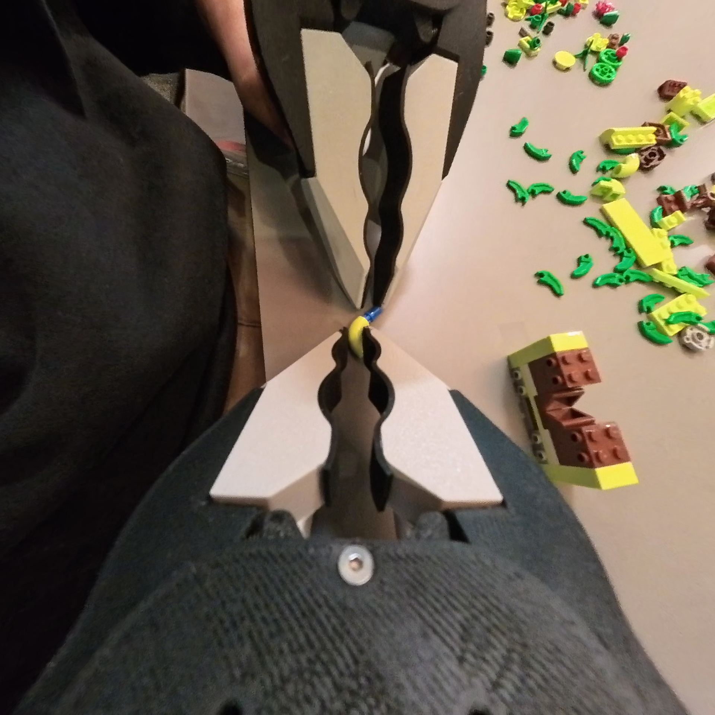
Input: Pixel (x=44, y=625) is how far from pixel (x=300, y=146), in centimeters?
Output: 19 cm.
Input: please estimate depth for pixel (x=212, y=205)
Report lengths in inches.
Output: 5 in.
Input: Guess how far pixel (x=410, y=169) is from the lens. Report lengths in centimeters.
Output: 13 cm.
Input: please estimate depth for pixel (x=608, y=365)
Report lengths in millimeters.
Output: 167 mm.
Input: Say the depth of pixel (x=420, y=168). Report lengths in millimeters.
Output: 129 mm.
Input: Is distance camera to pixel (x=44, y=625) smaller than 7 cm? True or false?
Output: False.
